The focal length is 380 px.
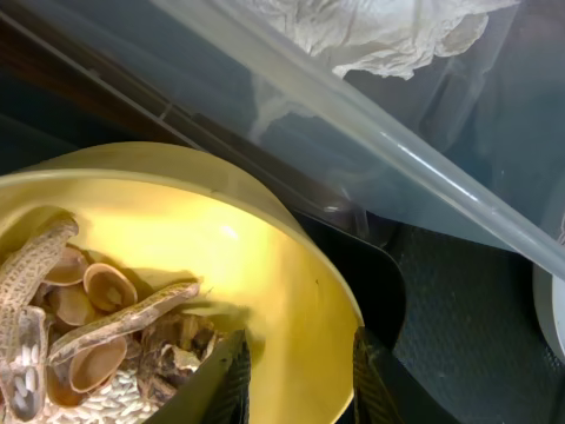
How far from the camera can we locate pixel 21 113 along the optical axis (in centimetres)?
13.8

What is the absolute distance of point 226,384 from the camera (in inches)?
2.76

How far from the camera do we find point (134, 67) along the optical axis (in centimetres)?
15.0

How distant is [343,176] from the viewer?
0.603 ft

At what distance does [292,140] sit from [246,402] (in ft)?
0.37

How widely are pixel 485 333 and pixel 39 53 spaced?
264 mm

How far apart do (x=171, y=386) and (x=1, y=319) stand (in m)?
0.05

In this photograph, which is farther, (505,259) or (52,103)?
(505,259)

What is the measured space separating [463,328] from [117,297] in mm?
191

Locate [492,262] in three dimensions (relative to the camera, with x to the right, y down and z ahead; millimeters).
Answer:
(128, 31, 225)

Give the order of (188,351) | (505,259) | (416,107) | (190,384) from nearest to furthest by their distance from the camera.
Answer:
(190,384), (188,351), (416,107), (505,259)

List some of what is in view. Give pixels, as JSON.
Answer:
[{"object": "yellow round bowl", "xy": [163, 224]}]

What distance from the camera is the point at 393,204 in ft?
0.64

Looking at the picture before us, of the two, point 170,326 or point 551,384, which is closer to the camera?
point 170,326

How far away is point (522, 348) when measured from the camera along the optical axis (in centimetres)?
24.1

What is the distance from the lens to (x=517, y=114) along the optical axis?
8.57 inches

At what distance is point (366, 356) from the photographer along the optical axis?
76mm

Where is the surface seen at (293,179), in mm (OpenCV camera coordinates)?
(5, -15, 176)
